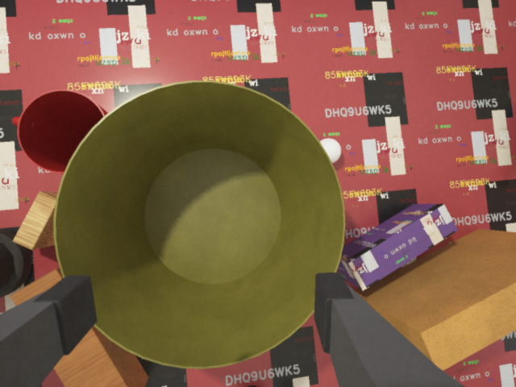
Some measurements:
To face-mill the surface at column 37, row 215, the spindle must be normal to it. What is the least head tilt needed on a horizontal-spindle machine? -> 90°
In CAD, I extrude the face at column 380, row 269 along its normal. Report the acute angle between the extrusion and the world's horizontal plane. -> 90°
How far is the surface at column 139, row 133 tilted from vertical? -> 7°
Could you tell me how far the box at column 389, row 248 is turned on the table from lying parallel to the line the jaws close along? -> 28°
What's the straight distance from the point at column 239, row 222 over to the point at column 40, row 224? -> 24.7 centimeters
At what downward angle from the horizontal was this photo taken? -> 83°
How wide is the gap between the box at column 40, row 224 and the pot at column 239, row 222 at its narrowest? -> 7.7 centimeters
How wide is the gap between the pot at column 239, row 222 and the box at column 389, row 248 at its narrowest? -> 6.8 centimeters
